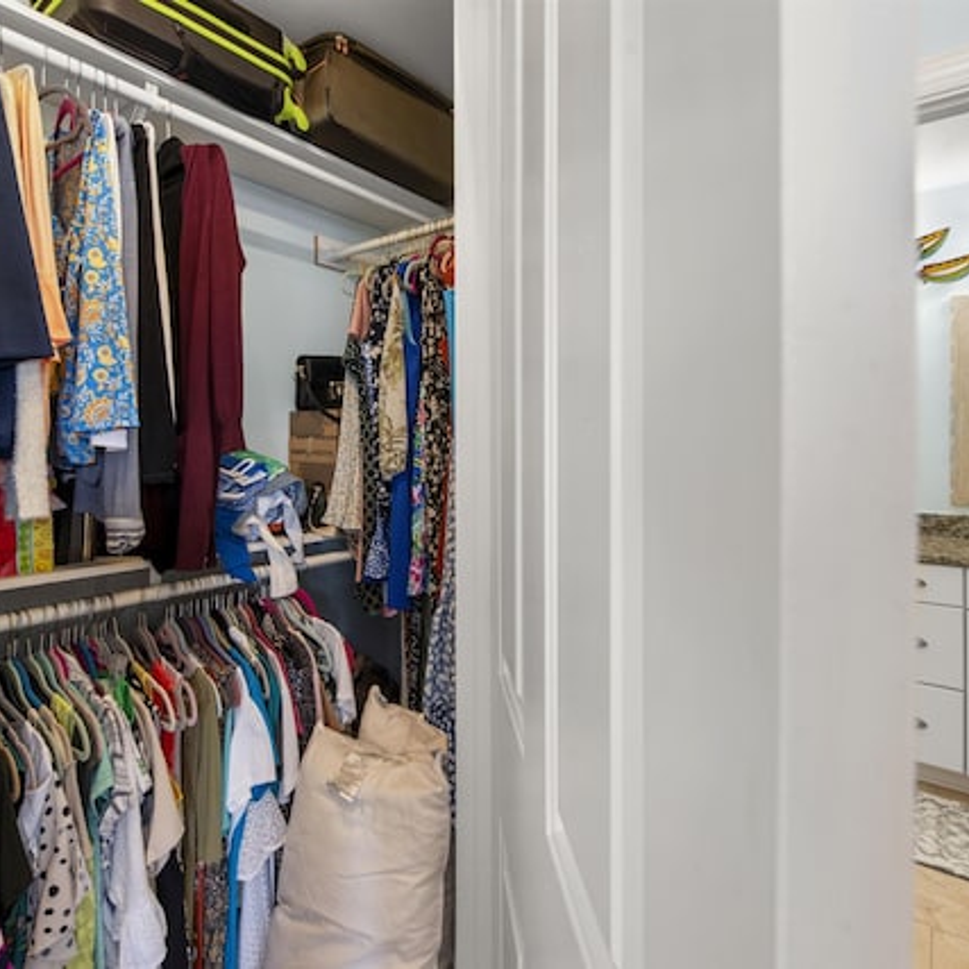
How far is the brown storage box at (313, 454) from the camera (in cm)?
173.5
